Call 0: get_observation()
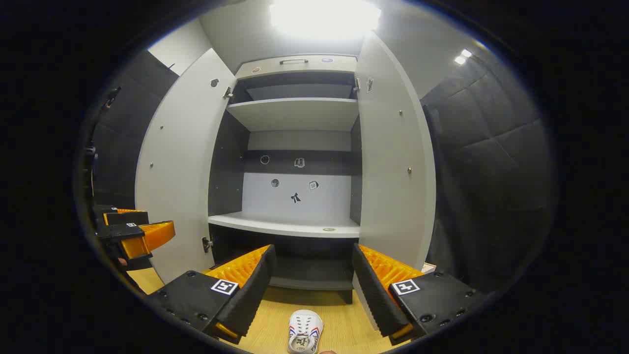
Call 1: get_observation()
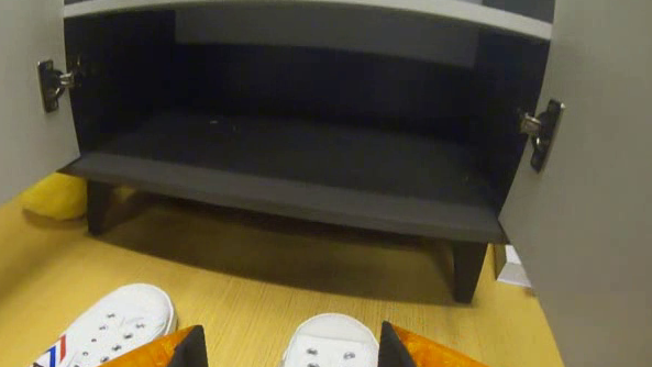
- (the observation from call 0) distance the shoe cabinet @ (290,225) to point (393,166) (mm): 348
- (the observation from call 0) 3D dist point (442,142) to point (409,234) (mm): 976
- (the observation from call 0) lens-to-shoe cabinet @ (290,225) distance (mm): 451
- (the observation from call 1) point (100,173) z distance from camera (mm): 317
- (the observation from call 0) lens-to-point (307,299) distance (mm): 401
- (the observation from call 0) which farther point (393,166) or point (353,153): point (353,153)
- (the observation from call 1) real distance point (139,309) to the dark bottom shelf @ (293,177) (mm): 210
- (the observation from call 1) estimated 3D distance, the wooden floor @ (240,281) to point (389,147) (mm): 270
